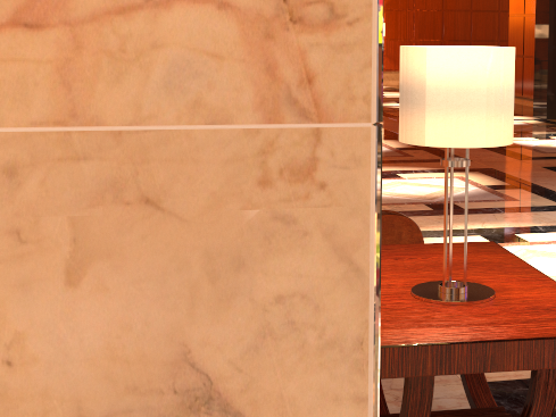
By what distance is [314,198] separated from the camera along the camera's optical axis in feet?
4.25

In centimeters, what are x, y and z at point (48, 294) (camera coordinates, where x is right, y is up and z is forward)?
(-28, -10, 126)

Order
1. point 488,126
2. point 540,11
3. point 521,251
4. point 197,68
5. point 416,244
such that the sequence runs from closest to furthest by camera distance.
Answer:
point 197,68, point 488,126, point 416,244, point 521,251, point 540,11

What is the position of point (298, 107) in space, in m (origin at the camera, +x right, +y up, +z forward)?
(0.03, 0.13, 1.27)

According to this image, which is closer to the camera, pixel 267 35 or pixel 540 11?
pixel 267 35

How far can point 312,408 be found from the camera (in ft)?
4.40

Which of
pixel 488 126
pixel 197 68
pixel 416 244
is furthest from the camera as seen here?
pixel 416 244

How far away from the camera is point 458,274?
3236 millimetres

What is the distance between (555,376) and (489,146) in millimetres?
656

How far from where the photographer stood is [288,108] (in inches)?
49.9

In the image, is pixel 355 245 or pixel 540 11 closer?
pixel 355 245

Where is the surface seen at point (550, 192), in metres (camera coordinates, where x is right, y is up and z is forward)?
(2.24, 0.12, 8.14)

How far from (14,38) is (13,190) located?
18 centimetres

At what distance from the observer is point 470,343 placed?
255cm

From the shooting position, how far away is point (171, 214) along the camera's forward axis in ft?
4.16

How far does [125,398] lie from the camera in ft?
4.26

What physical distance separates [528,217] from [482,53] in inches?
179

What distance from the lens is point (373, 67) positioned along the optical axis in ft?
4.19

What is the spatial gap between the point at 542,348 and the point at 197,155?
5.19 ft

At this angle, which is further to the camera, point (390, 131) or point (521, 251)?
point (390, 131)

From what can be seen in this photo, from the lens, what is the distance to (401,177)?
8.98 m

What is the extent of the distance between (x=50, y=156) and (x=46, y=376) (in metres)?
0.27

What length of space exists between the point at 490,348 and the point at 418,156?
8058 millimetres
